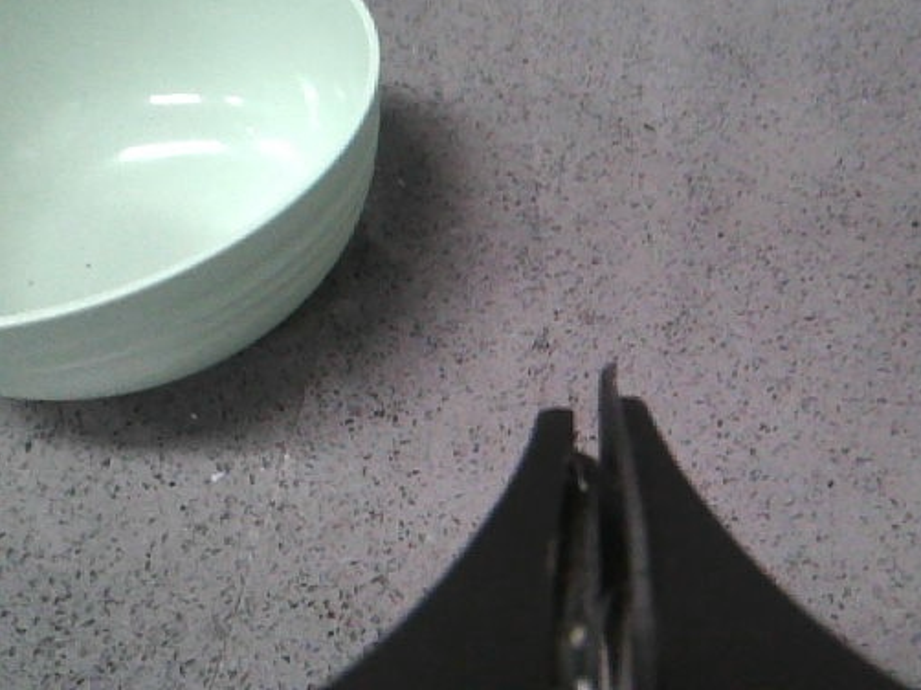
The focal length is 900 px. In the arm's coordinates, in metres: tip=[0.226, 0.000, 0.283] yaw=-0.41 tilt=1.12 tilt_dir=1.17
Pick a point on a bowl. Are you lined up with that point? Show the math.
Bowl: pixel (189, 70)
Spot straight below the gripper: below the image
Offset right in the image ≈ -0.172 m
Offset up in the image ≈ 0.257 m
Image right, in the arm's axes = (cos(yaw), sin(yaw)) = (cos(-0.41), sin(-0.41)) = (0.917, -0.399)
Image up, in the arm's axes = (-sin(yaw), cos(yaw)) = (0.399, 0.917)
Move = offset right × image right + offset up × image up = -0.172 × (0.917, -0.399) + 0.257 × (0.399, 0.917) = (-0.055, 0.304) m
New position = tip + move = (0.226, 0.000) + (-0.055, 0.304) = (0.171, 0.304) m
Length of the move = √((-0.055)² + 0.304²) = 0.309 m
Lined up (within 0.02 m)? 0.309 ≥ 0.02, so no
